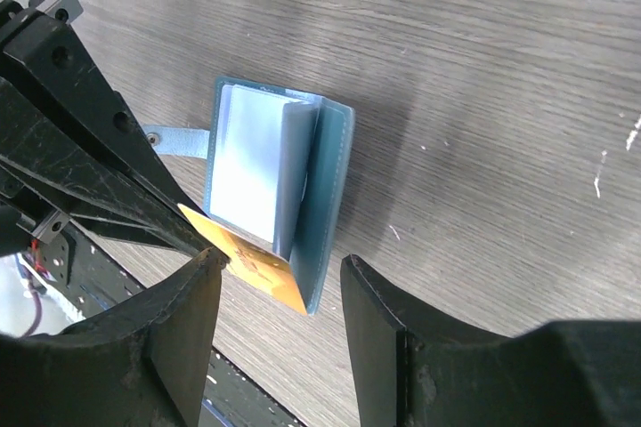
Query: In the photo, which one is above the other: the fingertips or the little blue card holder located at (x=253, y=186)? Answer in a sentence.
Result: In the photo, the little blue card holder located at (x=253, y=186) is above the fingertips.
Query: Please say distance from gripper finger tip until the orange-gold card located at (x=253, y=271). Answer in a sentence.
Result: Distance is 0.024 m.
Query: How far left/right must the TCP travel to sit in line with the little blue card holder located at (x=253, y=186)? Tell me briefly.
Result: 0.020 m to the left, approximately.
